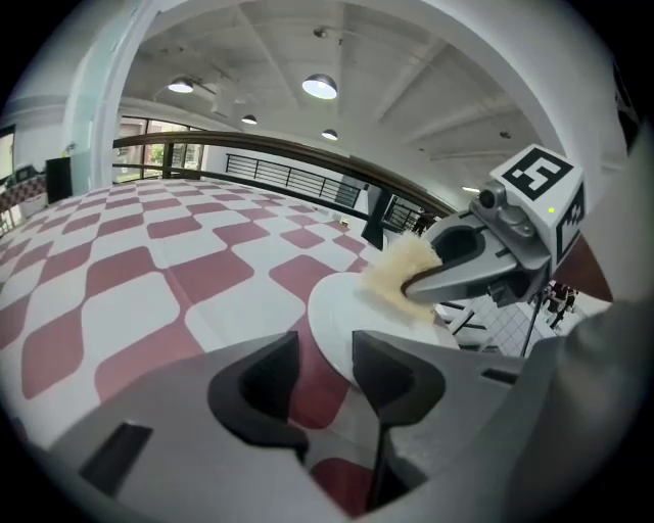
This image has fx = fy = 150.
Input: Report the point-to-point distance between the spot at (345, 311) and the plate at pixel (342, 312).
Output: 0.4 centimetres
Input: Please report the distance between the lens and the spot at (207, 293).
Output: 12.2 centimetres
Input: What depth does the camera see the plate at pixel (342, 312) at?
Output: 15.4 centimetres
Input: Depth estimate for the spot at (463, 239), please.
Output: 13.0 centimetres
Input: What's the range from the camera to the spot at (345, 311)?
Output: 15.6 centimetres
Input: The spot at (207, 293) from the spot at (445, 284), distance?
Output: 21.1 centimetres
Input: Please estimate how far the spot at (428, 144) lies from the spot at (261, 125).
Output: 586.6 centimetres
